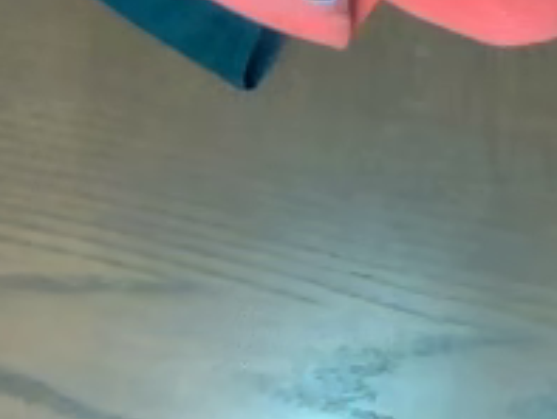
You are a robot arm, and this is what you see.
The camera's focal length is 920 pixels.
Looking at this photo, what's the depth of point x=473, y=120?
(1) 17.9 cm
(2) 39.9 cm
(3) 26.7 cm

2

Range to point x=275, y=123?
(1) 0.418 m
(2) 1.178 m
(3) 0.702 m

1

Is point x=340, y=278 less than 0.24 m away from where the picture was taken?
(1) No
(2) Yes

1

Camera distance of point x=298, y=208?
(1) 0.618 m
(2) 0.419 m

2

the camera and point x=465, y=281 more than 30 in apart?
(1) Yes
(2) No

2

